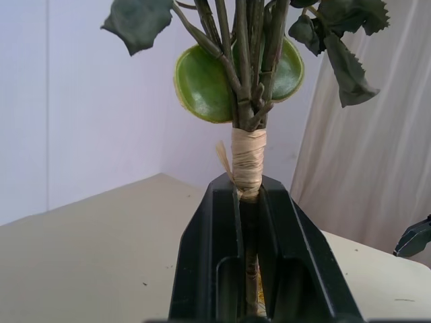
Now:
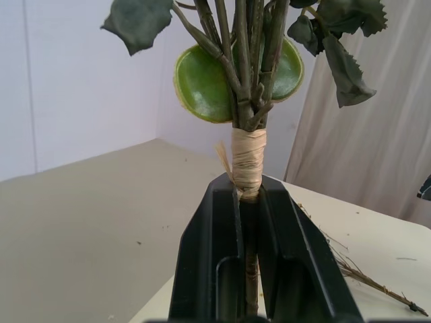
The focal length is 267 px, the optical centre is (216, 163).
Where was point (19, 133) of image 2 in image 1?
[34, 174]
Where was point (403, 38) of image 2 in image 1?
[396, 75]
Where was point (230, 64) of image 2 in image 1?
moved
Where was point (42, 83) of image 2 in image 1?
[56, 127]
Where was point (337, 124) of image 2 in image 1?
[336, 155]
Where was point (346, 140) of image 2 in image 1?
[346, 170]
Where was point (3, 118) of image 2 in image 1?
[20, 162]
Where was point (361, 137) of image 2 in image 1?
[360, 167]
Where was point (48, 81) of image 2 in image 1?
[62, 125]
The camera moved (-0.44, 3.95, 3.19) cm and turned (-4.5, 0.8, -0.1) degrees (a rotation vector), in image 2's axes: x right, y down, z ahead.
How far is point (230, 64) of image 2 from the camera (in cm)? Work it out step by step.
In image 1: it moved, so can't triangulate
Depth ≈ 8.3 cm
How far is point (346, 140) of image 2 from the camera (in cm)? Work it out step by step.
In image 1: (346, 170)
Lens distortion: small
Without the rotation = (346, 170) rotated by (4.5, -0.8, 0.1) degrees = (342, 149)
Parallax in y = 149 − 140 = 9 px, too small to triangulate
Depth ≈ 111.4 cm
